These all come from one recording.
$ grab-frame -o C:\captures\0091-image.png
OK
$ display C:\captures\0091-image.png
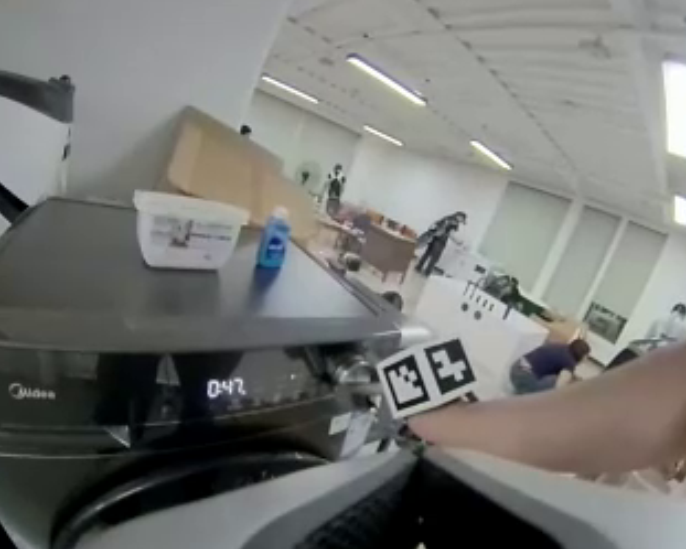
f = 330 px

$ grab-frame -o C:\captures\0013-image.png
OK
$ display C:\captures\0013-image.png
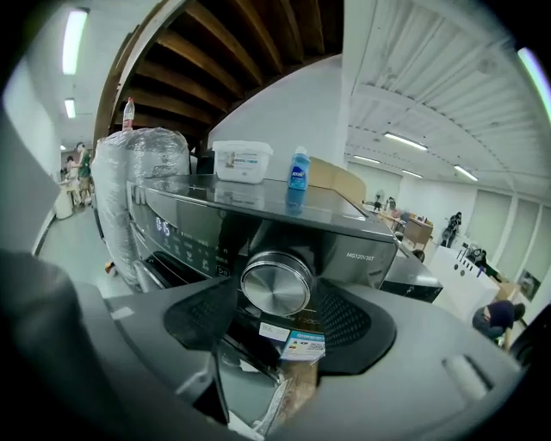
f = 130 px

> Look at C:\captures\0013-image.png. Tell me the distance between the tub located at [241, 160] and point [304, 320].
0.35 m
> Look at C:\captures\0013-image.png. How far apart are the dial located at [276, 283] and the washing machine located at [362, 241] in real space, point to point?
0.08 m
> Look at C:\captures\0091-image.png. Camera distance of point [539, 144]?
3.94 m
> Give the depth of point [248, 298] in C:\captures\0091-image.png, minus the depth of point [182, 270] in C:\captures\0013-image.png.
0.32 m
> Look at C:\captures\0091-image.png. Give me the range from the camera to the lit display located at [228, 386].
0.37 m
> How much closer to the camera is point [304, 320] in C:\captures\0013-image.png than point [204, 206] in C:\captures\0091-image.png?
0.36 m
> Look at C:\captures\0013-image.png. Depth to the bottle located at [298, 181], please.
0.34 m
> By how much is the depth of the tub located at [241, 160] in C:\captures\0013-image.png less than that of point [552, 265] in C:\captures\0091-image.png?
3.89 m
